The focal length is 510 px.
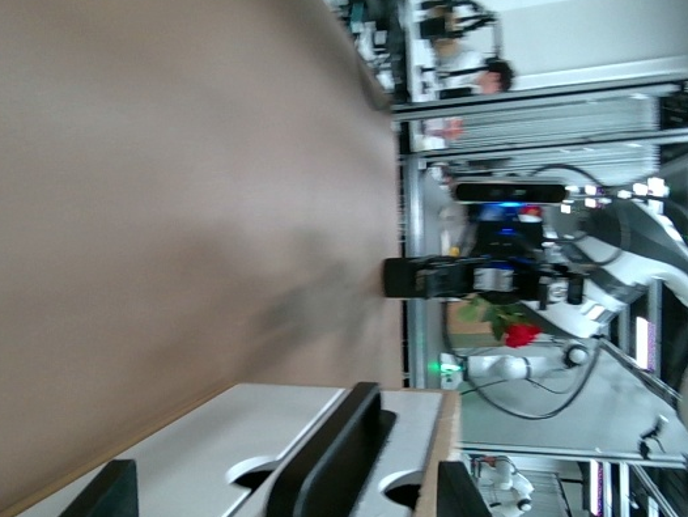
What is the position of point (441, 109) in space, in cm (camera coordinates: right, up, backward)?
(25.8, 39.6, -137.8)

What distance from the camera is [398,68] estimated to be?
153.4 centimetres

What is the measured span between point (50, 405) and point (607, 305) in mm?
610

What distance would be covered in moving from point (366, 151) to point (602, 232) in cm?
56.4

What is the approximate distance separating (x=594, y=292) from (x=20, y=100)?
62.2 cm

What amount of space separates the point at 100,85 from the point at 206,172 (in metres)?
0.14

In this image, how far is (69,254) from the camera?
288 millimetres

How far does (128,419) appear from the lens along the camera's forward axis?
1.090ft

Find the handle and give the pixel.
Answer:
(322, 484)

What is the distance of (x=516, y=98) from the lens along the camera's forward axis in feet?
4.38

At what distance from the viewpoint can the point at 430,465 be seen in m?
0.27

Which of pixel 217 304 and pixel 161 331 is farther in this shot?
pixel 217 304

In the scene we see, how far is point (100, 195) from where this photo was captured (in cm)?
31.5

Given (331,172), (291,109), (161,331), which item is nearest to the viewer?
(161,331)

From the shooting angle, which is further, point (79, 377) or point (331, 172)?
point (331, 172)

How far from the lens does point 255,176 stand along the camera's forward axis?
1.789 ft

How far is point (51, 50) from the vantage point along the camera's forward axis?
0.28 metres

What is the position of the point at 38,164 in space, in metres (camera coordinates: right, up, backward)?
(-0.166, 0.051, -0.269)
